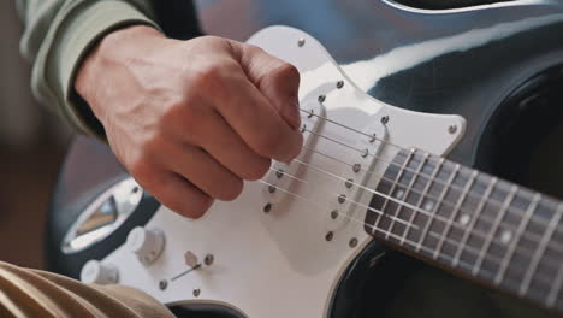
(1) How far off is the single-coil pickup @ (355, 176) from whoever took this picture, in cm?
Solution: Roughly 80.3 cm from the viewpoint.
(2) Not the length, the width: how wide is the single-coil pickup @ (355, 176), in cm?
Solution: 1.7 cm or so.
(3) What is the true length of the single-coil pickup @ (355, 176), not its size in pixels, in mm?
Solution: around 76 mm
